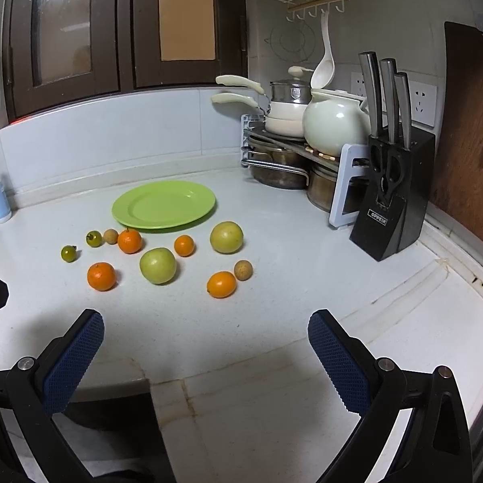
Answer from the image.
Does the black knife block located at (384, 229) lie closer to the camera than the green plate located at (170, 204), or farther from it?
closer
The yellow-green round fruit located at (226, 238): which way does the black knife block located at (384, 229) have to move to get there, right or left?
left
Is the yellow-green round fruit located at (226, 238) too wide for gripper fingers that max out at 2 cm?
Yes
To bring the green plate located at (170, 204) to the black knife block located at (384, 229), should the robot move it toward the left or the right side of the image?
right
